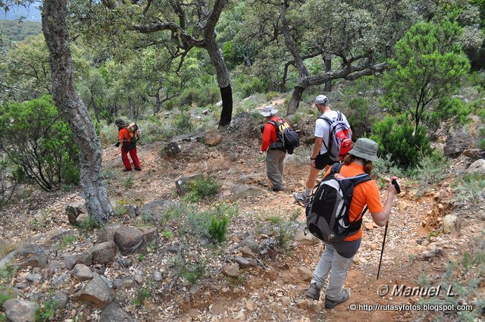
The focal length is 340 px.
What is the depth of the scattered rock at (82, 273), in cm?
383.0
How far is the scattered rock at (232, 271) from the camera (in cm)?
402.0
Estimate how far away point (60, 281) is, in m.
3.740
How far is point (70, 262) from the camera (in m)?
4.008
